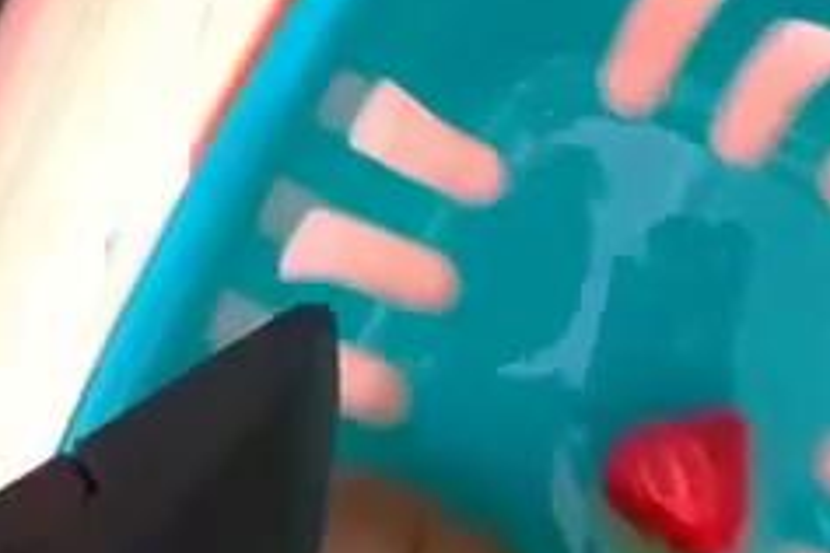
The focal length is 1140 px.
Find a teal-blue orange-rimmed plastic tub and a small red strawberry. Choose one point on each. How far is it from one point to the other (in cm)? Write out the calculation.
Teal-blue orange-rimmed plastic tub: at (674, 106), depth ~ 24.8 cm
Small red strawberry: at (681, 456), depth ~ 22.6 cm
Gap in the image plane ~ 7.1 cm
Depth gap = 24.8 - 22.6 = 2.2 cm
Straight-line distance = sqrt(gap in the image plane**2 + depth gap**2) = sqrt(7.1**2 + 2.2**2) = 7.4 cm
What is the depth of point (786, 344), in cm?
24.9
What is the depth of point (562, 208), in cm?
25.2
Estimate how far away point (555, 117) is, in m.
0.250
